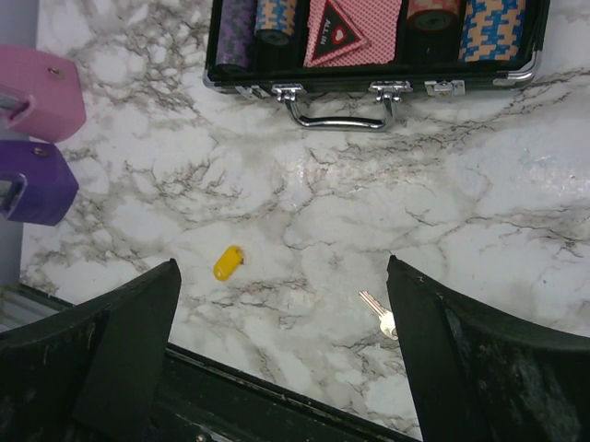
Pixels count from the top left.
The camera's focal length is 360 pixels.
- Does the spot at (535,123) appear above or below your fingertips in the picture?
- Above
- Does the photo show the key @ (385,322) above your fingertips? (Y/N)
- N
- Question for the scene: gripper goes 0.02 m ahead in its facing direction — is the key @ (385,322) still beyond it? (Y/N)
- Y
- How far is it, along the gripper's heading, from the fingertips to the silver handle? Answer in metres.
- About 0.189 m
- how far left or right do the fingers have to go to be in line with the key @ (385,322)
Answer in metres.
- 0.086 m right
